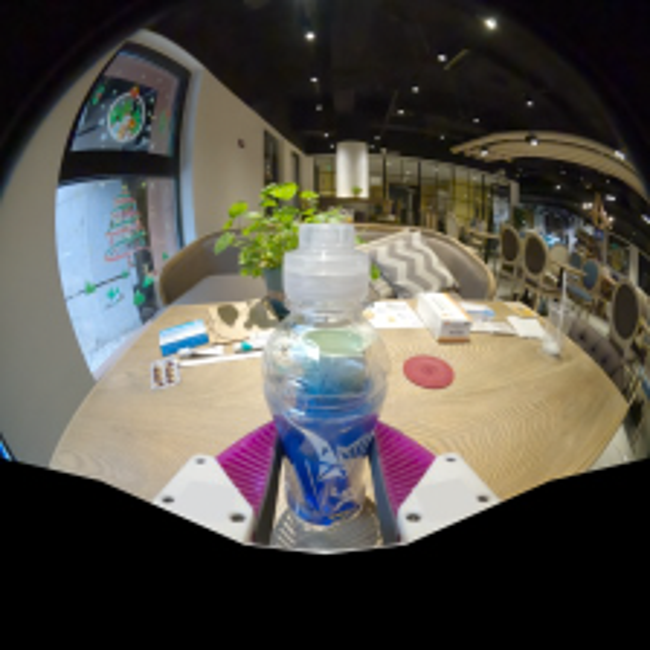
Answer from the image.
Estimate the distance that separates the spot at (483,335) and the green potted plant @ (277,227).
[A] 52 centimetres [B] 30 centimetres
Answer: [A]
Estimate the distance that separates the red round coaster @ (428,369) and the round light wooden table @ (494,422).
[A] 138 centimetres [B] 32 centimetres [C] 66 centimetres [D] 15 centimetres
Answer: [D]
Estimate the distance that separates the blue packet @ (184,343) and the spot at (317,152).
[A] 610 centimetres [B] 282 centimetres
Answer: [A]
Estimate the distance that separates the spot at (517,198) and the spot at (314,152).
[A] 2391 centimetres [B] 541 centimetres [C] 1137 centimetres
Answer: [B]
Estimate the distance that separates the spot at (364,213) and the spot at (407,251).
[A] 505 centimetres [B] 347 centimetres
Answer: [B]
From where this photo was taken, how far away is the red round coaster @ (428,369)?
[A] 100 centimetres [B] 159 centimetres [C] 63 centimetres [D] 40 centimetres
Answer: [D]
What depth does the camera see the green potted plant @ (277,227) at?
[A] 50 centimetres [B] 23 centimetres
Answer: [A]
